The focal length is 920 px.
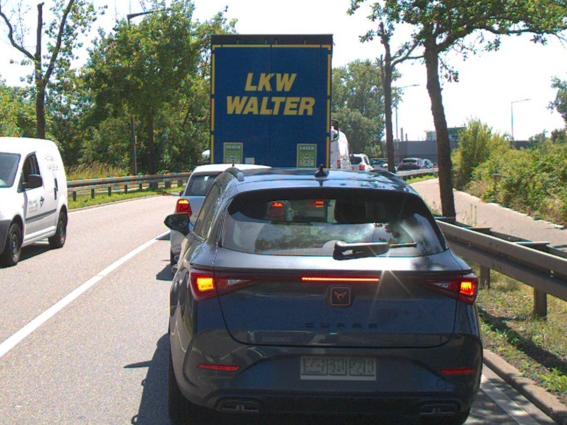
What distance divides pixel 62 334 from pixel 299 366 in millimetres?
4080

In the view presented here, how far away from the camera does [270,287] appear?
14.9 feet

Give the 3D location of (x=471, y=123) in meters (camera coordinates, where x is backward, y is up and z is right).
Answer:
(-36.84, 3.34, 7.35)

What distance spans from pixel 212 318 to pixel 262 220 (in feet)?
1.94

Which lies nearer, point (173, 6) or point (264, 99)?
point (264, 99)

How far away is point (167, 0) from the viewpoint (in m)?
39.3

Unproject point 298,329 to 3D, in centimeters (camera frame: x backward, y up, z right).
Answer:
(-448, -53, 7)

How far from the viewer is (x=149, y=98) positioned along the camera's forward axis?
39527 mm

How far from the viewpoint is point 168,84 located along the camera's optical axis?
41037mm

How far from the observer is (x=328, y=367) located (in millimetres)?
4470

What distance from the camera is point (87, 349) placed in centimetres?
749

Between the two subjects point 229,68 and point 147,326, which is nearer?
point 147,326

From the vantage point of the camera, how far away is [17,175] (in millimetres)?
14872

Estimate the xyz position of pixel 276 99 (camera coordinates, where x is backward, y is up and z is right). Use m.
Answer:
(-19.32, 2.26, -0.15)

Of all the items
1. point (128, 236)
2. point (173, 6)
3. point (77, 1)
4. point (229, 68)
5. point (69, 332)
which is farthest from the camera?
point (173, 6)

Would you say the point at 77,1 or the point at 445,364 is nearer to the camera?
the point at 445,364

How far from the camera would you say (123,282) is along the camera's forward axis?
450 inches

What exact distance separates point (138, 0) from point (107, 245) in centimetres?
2628

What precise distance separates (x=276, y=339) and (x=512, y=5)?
457 inches

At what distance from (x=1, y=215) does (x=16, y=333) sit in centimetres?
542

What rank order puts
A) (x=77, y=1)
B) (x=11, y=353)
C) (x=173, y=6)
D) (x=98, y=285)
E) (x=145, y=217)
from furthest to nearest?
(x=173, y=6) → (x=77, y=1) → (x=145, y=217) → (x=98, y=285) → (x=11, y=353)

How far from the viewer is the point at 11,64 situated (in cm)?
2692

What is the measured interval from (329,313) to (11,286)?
7.20 m
